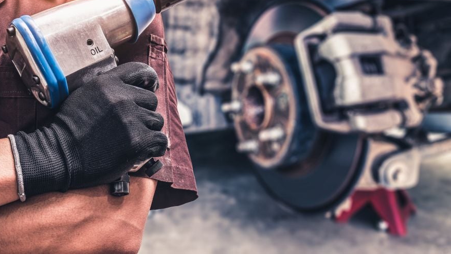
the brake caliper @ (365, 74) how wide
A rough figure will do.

Around 20 cm, I'd say.

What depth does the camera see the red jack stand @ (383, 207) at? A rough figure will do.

It's 69 cm away.

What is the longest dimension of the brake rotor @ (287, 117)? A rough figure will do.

About 31 cm.

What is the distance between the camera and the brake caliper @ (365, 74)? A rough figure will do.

57 cm, roughly.

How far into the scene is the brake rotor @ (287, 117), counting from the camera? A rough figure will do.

The camera is 64 cm from the brake rotor @ (287, 117).

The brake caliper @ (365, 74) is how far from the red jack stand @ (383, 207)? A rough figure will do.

Best guess: 25 cm.

